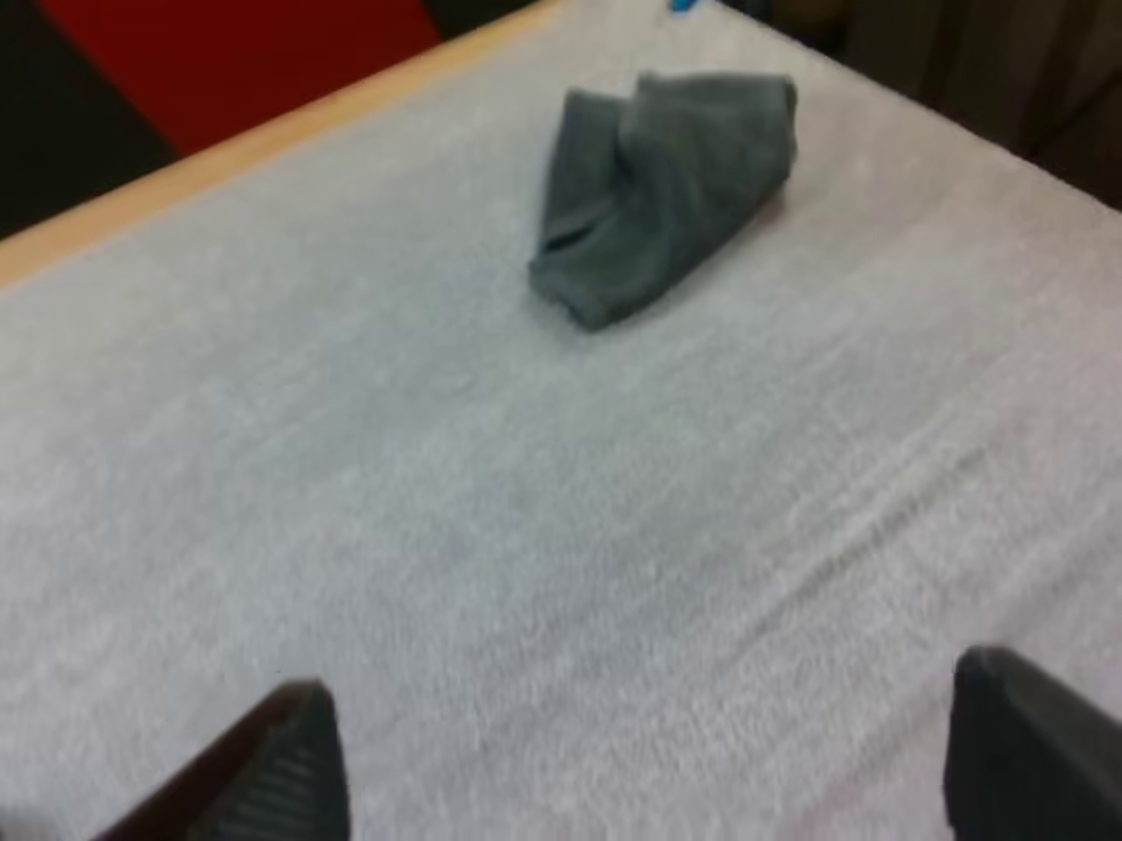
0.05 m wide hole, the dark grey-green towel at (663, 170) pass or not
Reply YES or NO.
NO

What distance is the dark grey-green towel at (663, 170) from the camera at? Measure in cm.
53.7 cm

